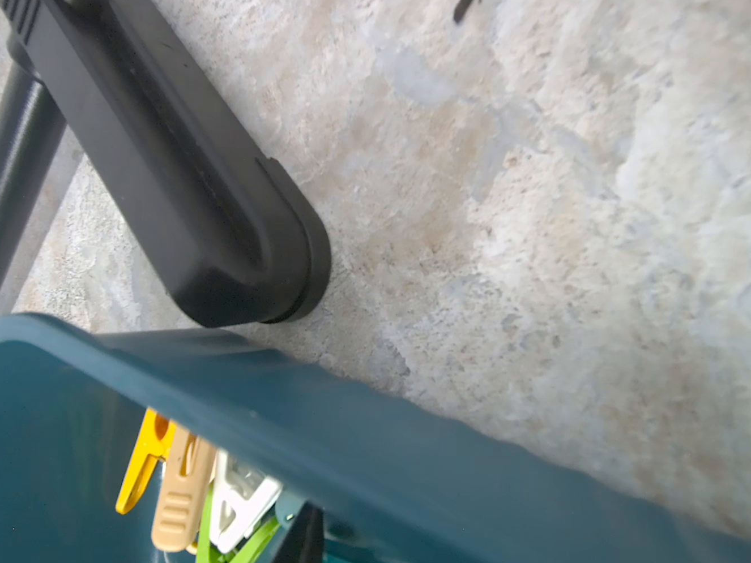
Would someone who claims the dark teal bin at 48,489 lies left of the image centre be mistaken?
no

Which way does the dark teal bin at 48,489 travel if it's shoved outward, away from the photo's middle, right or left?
left

